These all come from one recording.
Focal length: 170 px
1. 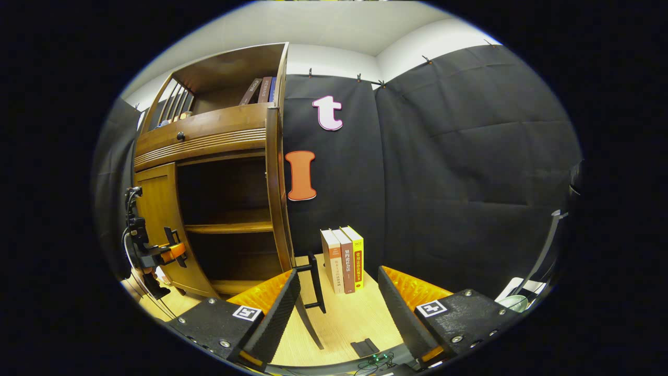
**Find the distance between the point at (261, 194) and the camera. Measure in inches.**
30.5 in

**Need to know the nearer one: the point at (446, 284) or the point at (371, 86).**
The point at (446, 284)

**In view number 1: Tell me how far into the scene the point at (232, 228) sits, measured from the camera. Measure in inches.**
15.6 in

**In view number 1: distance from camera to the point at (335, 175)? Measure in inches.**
40.9 in

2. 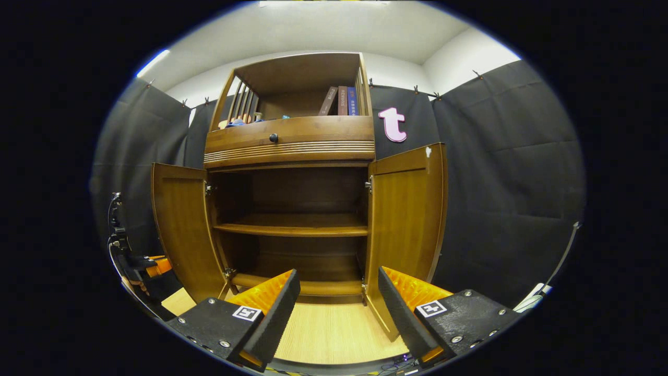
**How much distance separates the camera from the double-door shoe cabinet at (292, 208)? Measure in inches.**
33.9 in

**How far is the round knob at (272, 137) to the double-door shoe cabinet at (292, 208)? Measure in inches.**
20.4 in

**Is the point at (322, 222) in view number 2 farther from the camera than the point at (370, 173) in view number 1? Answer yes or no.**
No

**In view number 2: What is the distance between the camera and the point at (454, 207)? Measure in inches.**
36.9 in

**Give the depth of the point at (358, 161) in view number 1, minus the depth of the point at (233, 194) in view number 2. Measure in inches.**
17.1 in

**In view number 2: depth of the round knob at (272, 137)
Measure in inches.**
16.6 in

